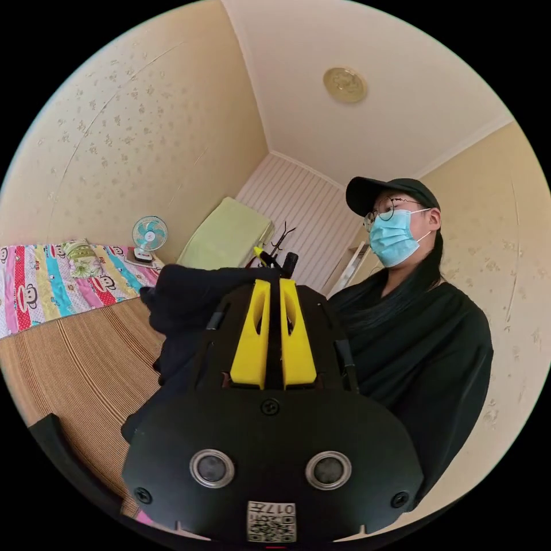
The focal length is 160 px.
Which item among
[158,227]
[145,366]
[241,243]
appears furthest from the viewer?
[241,243]

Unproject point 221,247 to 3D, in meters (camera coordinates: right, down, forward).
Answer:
(-0.910, -0.522, 2.443)

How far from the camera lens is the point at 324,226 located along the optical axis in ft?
9.200

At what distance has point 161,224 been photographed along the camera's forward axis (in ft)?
4.488

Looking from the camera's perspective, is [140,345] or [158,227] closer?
[140,345]

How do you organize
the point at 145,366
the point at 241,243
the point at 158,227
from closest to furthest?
the point at 145,366 → the point at 158,227 → the point at 241,243

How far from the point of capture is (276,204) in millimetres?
2843

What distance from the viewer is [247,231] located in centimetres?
250.1

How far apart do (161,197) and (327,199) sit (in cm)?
273.1

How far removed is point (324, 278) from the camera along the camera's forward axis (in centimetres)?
282.5

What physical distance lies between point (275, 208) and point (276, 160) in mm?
1150

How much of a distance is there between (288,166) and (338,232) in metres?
1.704

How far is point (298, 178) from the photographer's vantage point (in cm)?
281.9

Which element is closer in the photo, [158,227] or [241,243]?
[158,227]

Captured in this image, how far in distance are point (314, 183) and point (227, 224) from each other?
1850 millimetres

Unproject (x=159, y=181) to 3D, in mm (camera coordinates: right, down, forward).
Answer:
(-1351, -1120, 1312)

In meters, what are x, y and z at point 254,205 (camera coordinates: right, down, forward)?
(-0.470, -1.433, 2.869)

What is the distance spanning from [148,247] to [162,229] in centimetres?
24.6

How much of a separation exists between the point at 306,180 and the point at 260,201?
1.008m

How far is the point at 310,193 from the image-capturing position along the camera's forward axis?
280.9cm

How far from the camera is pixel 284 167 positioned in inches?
111.44

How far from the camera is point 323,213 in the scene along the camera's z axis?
2800 mm
